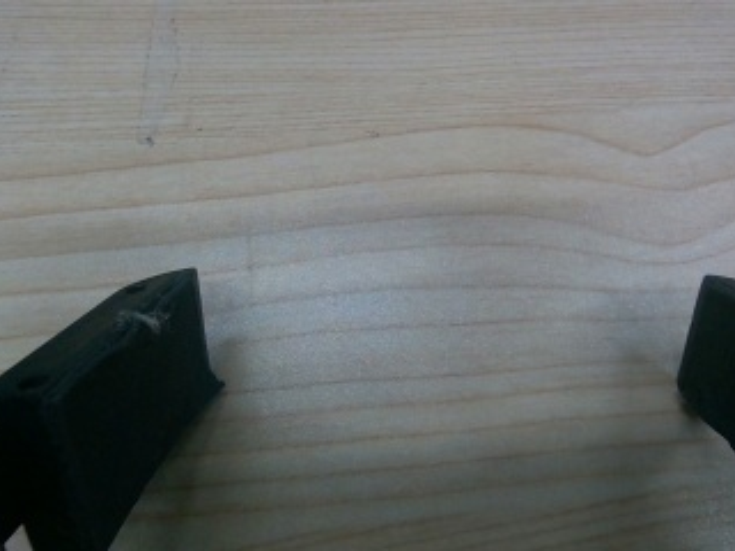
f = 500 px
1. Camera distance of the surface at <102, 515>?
6.4 centimetres
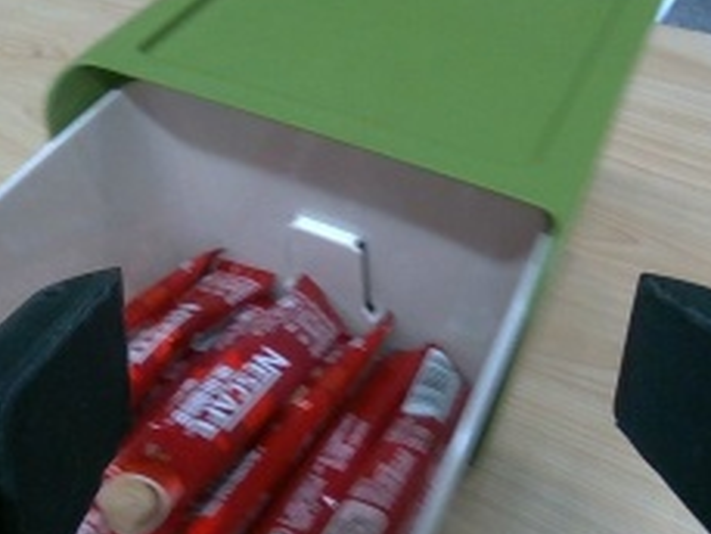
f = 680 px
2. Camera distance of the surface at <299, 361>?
19.8 centimetres
